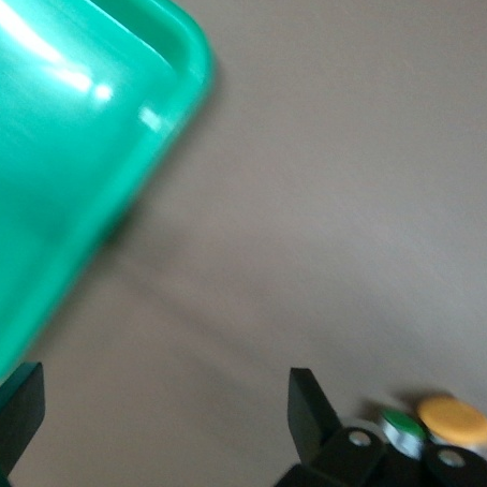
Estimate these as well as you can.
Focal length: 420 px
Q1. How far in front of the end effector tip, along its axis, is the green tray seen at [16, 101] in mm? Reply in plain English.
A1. Moving straight along its axis, the tool tip reaches the level of the green tray after 89 mm.

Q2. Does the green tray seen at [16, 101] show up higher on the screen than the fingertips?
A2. Yes.

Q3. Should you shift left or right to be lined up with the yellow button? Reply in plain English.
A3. In this image, the yellow button sits on the gripper's right.

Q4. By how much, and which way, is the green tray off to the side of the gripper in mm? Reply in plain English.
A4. Measured left/right from the fingertips, the green tray sits 93 mm to the left.

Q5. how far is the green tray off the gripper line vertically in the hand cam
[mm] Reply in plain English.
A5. In the gripper's frame, the green tray sits relative to its pointing line, up or down, at 133 mm up.

